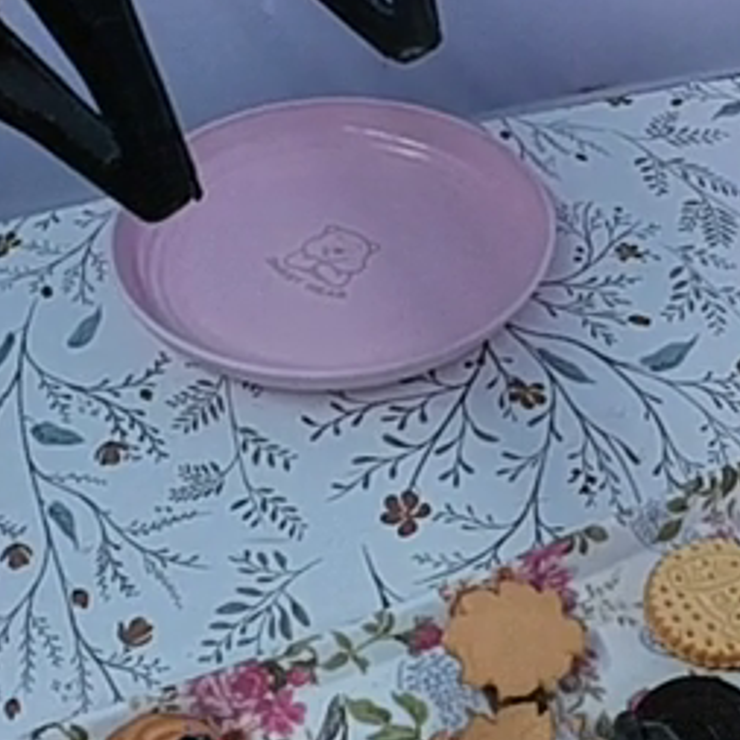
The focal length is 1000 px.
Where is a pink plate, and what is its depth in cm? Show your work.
Location: (367, 238)
Opposite edges: (112, 245), (551, 245)
Size in the image = 551 - 112 = 439 px
Physical size ≈ 19.4 cm
Distance = focal length × physical size / size in the image = 1000 × 19.4 / 439 = 44.2 cm
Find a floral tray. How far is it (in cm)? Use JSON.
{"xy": [393, 671], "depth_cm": 29.9}
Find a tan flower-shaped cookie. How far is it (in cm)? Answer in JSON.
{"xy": [510, 633], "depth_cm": 29.5}
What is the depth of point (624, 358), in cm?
41.2
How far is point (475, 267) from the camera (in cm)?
44.1
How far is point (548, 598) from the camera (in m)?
0.304
